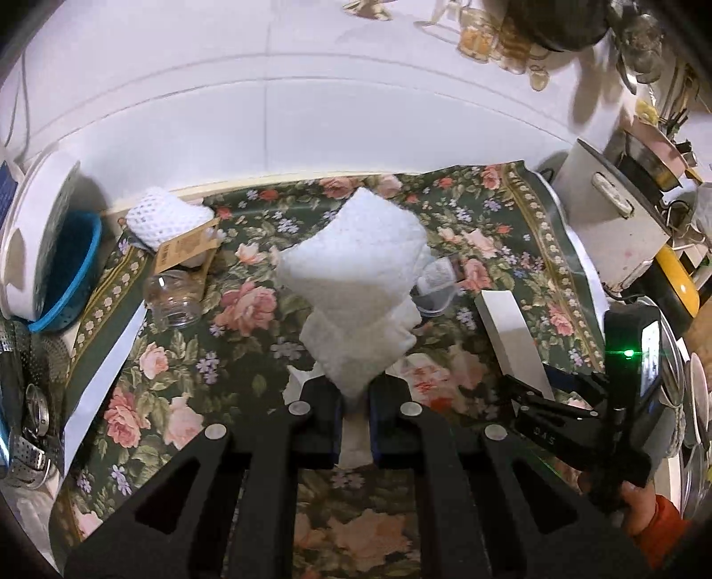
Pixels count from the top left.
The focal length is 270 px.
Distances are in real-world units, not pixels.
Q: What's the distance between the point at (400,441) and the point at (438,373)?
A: Just about 7.0 inches.
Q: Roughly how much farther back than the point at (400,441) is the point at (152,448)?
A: 3.1 inches more distance.
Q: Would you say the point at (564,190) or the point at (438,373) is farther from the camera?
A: The point at (564,190) is further away.
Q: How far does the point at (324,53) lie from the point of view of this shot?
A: I'd estimate 7.6 inches.
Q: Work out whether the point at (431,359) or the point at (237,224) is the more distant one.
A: It's the point at (237,224).
